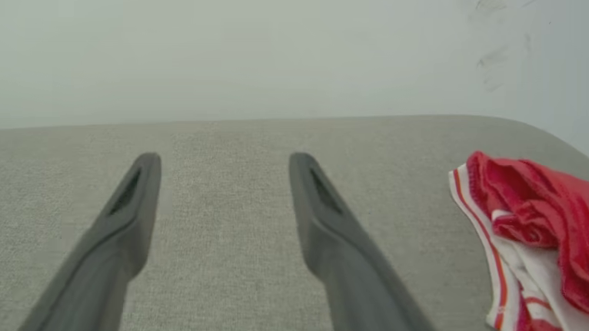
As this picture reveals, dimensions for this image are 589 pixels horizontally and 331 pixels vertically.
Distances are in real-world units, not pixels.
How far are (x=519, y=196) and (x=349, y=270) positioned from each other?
25.6 centimetres

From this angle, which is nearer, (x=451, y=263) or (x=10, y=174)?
(x=451, y=263)

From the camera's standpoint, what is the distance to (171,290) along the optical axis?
0.243 metres

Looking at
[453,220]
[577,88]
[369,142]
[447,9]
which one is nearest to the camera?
[453,220]

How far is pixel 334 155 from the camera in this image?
15.94 inches

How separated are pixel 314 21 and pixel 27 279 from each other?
532 mm

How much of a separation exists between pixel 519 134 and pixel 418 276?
11.71 inches

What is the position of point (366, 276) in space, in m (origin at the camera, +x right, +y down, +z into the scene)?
(0.014, 0.022, 0.082)

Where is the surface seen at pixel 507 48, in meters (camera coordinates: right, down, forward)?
(0.336, -0.189, 0.656)

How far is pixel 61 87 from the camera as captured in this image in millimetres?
625

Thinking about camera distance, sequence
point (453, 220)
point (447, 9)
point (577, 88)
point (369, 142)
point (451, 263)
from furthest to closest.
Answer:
point (577, 88) > point (447, 9) > point (369, 142) > point (453, 220) > point (451, 263)

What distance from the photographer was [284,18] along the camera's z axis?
1.969ft

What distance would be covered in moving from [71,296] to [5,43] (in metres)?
0.744

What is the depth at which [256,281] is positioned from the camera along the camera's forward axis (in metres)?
0.255

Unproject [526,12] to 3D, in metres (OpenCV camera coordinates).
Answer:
(0.353, -0.237, 0.629)

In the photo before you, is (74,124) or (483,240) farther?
(74,124)

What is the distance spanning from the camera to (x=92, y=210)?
305 mm

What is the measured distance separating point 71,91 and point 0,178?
1.116 feet

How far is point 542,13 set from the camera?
0.631 metres

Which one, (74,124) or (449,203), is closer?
(449,203)

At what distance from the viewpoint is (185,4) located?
1.881ft

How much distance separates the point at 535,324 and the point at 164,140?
0.368 metres

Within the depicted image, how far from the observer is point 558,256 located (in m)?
0.264
